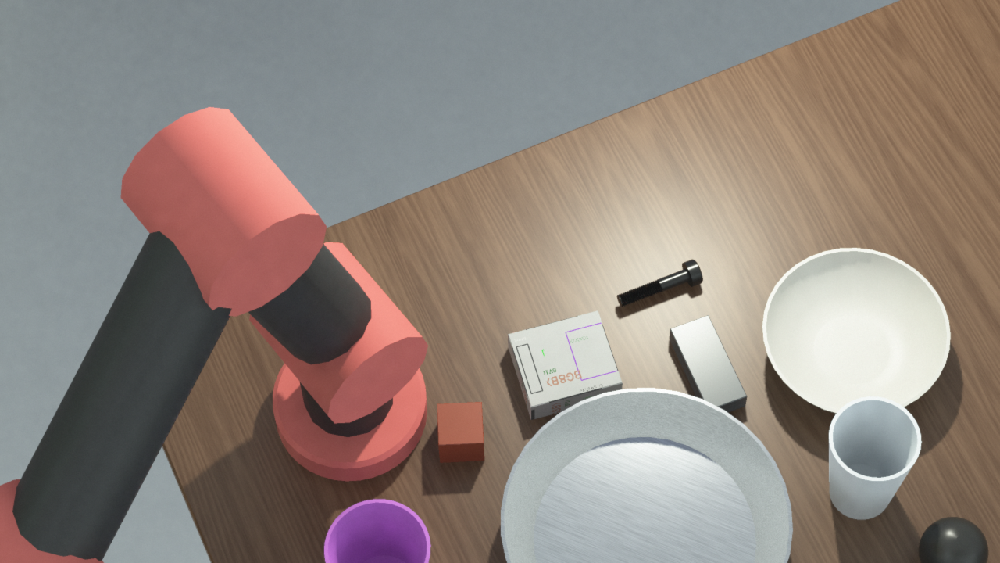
What's the distance from my viewpoint to the cup @ [870, 452]? No need to be exact. 7 ft
What's the depth to the block @ [707, 364]? No need to be exact. 7 ft
Could you check if the box @ [563, 363] is closer to the camera than 10 ft? True or false? true
the depth at the surface at [816, 390]? No need to be exact. 7 ft
The bolt @ [664, 283] is how far from the camera? No need to be exact. 7 ft
Camera-wise, the surface at [691, 518] or the surface at [20, 260], which is closer? the surface at [691, 518]
Is it the surface at [723, 539] or the surface at [16, 235] that's closer to the camera? the surface at [723, 539]
I'd like the distance from the camera to the surface at [887, 500]. No need to be exact. 7 ft
